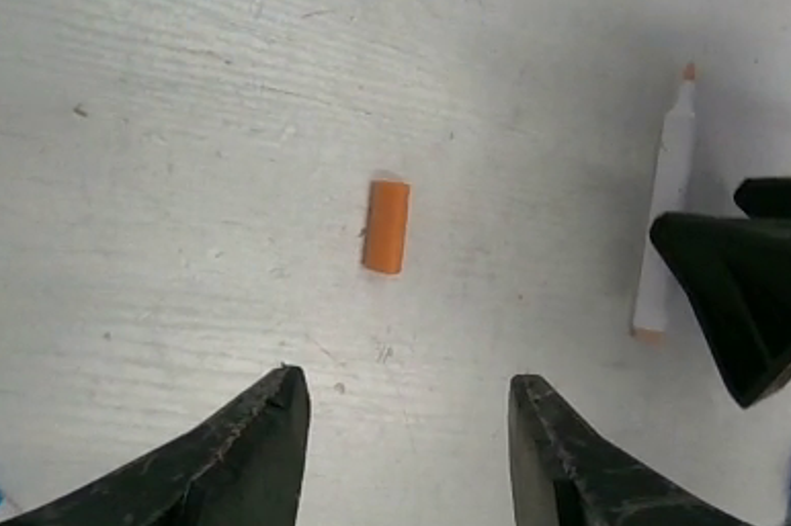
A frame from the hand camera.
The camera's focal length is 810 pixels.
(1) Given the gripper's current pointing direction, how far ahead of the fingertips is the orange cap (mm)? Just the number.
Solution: 111
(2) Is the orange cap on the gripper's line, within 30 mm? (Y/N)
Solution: N
